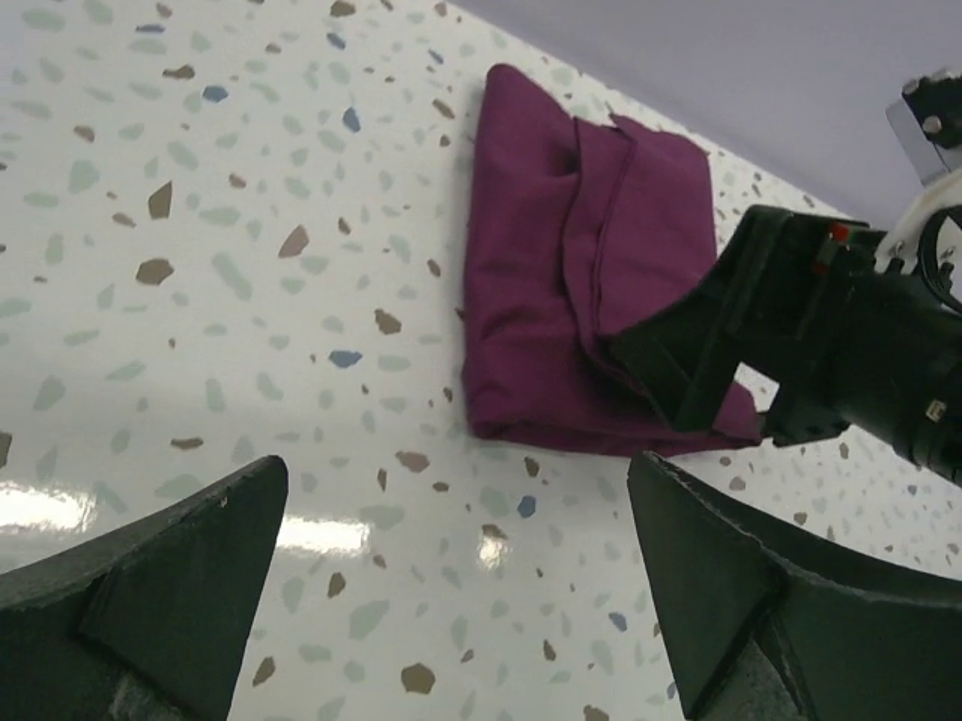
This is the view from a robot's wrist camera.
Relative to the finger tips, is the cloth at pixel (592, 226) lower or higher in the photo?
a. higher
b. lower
a
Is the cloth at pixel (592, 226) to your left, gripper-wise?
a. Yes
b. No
b
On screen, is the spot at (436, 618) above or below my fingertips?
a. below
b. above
a
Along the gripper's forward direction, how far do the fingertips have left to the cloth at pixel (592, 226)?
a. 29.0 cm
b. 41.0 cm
a
